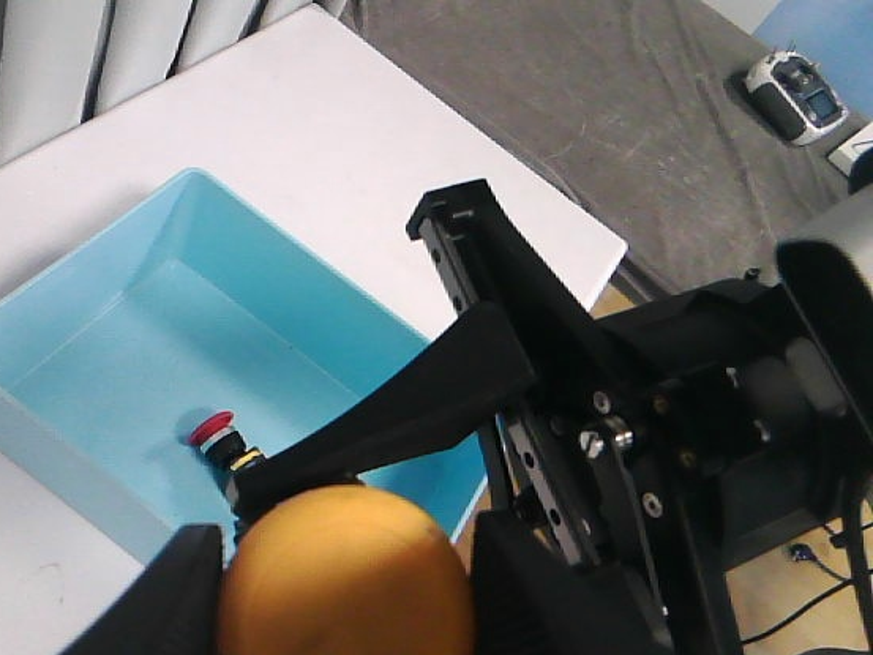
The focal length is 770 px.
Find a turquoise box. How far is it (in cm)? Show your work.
Location: (52, 325)
Edge pixels: (44, 482), (292, 240)
Apparent span = sqrt((292 - 44)^2 + (482 - 240)^2) = 347 px
Real span: about 24.2 cm
Distance from the camera = focal length * real span / apparent span = 770 * 24.2 / 347 = 53.7 cm
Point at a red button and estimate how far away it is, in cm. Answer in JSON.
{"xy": [215, 426], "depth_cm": 54.9}
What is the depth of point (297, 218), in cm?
73.7
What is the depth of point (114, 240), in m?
0.541
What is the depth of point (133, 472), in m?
0.545
